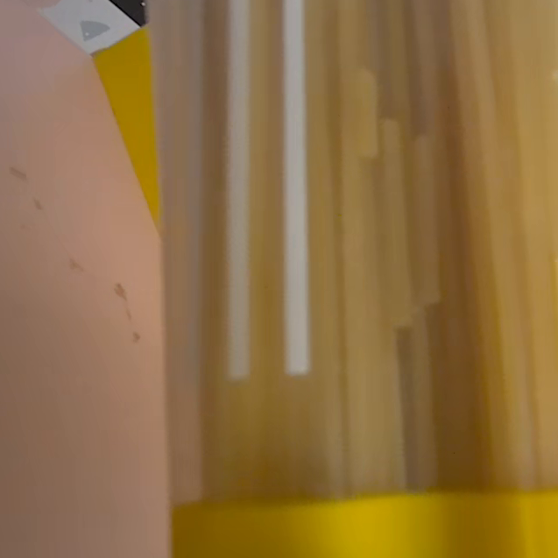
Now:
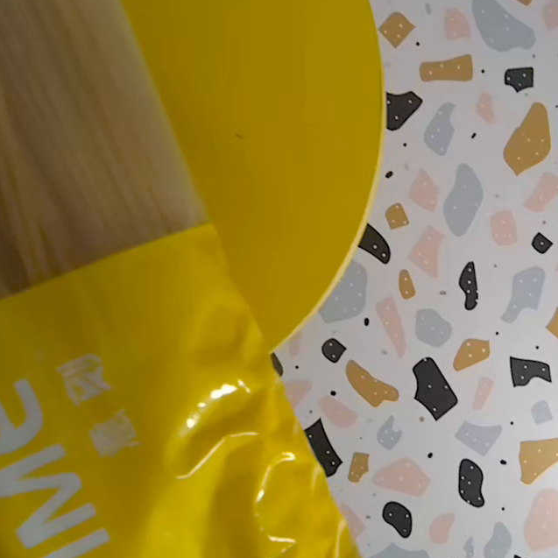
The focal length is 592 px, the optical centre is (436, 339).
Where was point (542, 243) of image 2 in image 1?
out of view
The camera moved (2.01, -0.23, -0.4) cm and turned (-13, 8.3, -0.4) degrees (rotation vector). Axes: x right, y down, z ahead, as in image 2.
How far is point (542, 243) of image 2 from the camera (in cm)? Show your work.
Same point in image 1: out of view, so can't triangulate
Estimated depth: about 56.6 cm
